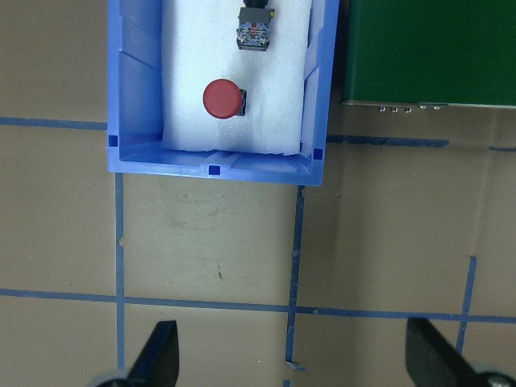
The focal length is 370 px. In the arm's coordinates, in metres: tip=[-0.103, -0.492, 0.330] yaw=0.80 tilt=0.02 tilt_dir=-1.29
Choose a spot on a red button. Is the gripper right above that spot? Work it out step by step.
Red button: pixel (222, 96)
Where the gripper would land: (274, 204)
Gap right in the image ~ -0.049 m
Gap up in the image ~ 0.127 m
Image right, in the arm's axes = (cos(yaw), sin(yaw)) = (cos(0.80), sin(0.80)) = (0.697, 0.717)
Image up, in the arm's axes = (-sin(yaw), cos(yaw)) = (-0.717, 0.697)
Move = gap right * image right + gap up * image up = -0.049 * (0.697, 0.717) + 0.127 * (-0.717, 0.697) = (-0.125, 0.053) m
Goal = tip + move = (-0.103, -0.492) + (-0.125, 0.053) = (-0.228, -0.439) m
Distance to move = sqrt((-0.125)**2 + 0.053**2) = 0.136 m
Lined up (within 0.02 m)? 0.136 >= 0.02, so no
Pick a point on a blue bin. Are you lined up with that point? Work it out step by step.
Blue bin: pixel (135, 102)
Where the gripper would land: (274, 204)
Gap right in the image ~ -0.139 m
Gap up in the image ~ 0.123 m
Image right, in the arm's axes = (cos(yaw), sin(yaw)) = (cos(0.80), sin(0.80)) = (0.697, 0.717)
Image up, in the arm's axes = (-sin(yaw), cos(yaw)) = (-0.717, 0.697)
Move = gap right * image right + gap up * image up = -0.139 * (0.697, 0.717) + 0.123 * (-0.717, 0.697) = (-0.185, -0.014) m
Goal = tip + move = (-0.103, -0.492) + (-0.185, -0.014) = (-0.288, -0.506) m
Distance to move = sqrt((-0.185)**2 + (-0.014)**2) = 0.186 m
Lined up (within 0.02 m)? 0.186 >= 0.02, so no
